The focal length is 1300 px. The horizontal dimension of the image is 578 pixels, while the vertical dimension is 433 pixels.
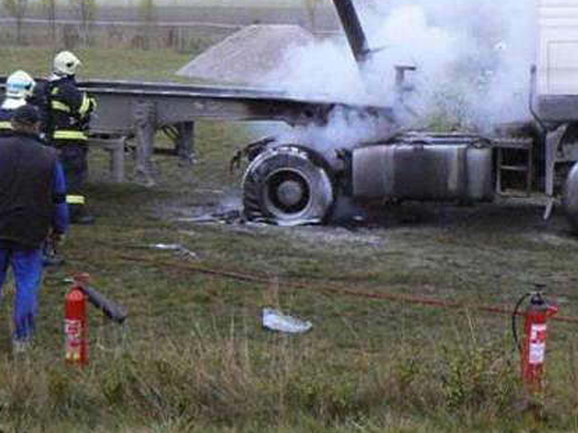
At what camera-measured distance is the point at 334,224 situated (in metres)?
13.5

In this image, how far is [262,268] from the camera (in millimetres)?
11288

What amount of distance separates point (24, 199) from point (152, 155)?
5.31 meters

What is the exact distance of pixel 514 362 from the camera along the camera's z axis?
685 centimetres

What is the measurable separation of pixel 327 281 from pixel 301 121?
120 inches

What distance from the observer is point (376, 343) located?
871 centimetres

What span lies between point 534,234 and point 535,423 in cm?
706

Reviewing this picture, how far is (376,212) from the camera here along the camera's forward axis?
46.5ft

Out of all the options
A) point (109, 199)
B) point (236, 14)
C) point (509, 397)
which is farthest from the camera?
point (236, 14)

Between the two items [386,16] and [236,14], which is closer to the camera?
[386,16]

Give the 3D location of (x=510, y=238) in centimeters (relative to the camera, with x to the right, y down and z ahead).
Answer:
(221, 22, 1288)

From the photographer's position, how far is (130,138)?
45.2 ft

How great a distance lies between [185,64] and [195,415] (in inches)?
1023

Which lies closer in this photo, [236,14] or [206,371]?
[206,371]

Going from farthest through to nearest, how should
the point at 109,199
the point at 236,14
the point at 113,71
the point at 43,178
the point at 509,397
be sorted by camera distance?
the point at 236,14
the point at 113,71
the point at 109,199
the point at 43,178
the point at 509,397

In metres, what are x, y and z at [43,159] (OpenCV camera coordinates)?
(-1.56, -0.37, 8.39)

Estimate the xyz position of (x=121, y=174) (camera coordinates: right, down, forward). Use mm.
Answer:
(-1745, -440, 13702)

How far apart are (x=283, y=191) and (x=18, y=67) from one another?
1542 centimetres

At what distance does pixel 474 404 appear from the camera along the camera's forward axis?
6363mm

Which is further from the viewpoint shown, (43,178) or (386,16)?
(386,16)

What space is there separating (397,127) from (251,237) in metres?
1.98

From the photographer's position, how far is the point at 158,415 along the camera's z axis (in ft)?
20.9

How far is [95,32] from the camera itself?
43994 millimetres
